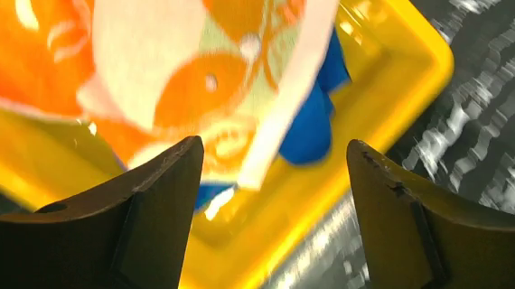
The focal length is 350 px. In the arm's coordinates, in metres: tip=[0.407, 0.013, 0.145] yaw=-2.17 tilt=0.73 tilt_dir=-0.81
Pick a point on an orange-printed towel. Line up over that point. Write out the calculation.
Orange-printed towel: pixel (150, 20)
Spot straight below the gripper: (252, 114)
Offset right in the picture ≈ -0.062 m
Offset up in the picture ≈ 0.058 m
Picture right, in the arm's axes = (cos(yaw), sin(yaw)) = (cos(-2.17), sin(-2.17)) = (-0.564, -0.826)
Picture up, in the arm's axes = (-sin(yaw), cos(yaw)) = (0.826, -0.564)
Move = offset right × picture right + offset up × picture up = -0.062 × (-0.564, -0.826) + 0.058 × (0.826, -0.564) = (0.083, 0.018) m
Goal = tip + move = (0.407, 0.013) + (0.083, 0.018) = (0.490, 0.031) m
Length of the move = √(0.083² + 0.018²) = 0.085 m
Lined up before the move (within 0.02 m)? 0.085 ≥ 0.02, so no
